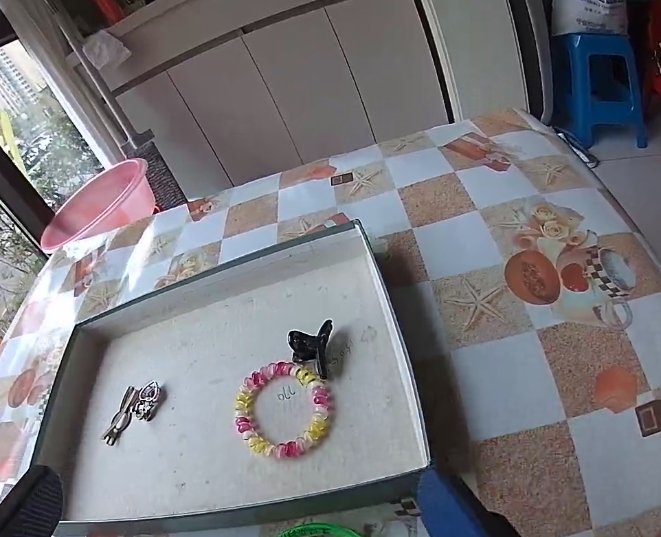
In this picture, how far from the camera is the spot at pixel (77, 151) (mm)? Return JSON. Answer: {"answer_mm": 1390}
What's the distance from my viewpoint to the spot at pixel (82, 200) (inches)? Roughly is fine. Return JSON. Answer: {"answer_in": 46}
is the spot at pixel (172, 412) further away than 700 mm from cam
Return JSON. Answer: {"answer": false}
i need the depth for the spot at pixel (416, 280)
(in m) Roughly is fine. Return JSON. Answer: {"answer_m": 0.32}
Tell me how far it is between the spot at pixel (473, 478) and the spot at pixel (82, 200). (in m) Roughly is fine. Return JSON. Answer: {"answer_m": 1.34}
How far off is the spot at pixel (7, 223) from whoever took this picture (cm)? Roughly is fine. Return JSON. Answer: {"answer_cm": 102}
